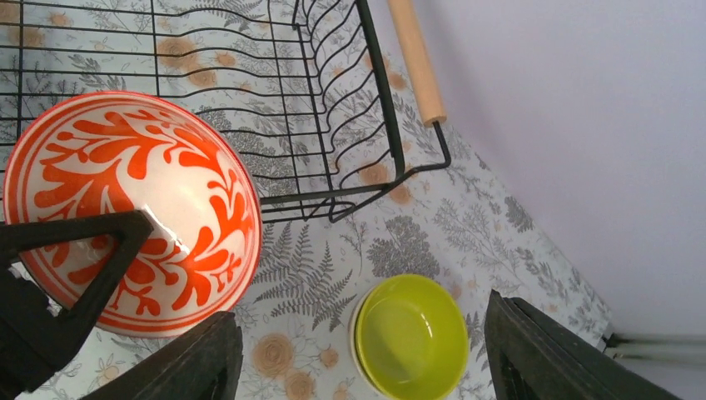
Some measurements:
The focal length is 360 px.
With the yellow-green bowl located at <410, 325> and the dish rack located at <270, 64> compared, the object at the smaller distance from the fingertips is the yellow-green bowl.
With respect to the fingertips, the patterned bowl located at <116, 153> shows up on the left side of the frame.
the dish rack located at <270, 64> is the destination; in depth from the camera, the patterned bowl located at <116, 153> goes farther
